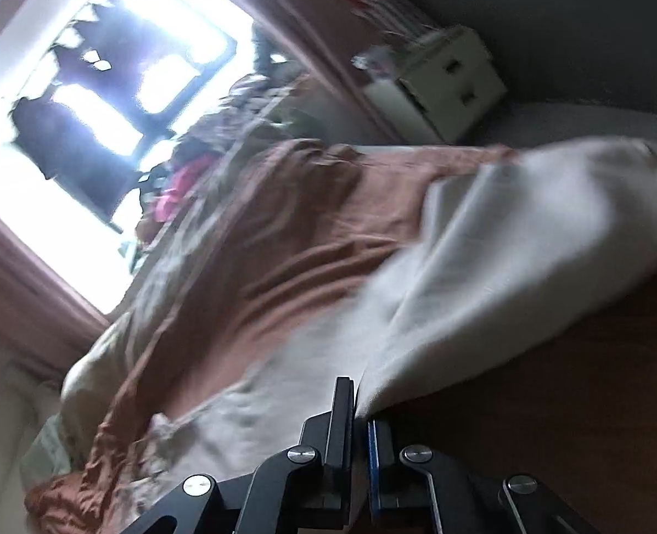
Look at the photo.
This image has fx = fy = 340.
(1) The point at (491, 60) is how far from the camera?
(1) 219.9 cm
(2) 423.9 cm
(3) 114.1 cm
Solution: 3
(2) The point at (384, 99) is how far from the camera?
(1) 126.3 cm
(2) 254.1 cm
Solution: 1
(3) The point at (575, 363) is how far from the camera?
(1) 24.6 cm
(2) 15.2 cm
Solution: 2
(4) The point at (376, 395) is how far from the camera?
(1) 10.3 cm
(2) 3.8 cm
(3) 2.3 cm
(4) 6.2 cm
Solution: 1
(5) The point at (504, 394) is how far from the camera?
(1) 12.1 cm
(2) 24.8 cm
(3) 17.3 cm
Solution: 3
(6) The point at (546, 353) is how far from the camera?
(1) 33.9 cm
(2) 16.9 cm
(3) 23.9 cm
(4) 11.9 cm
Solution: 2
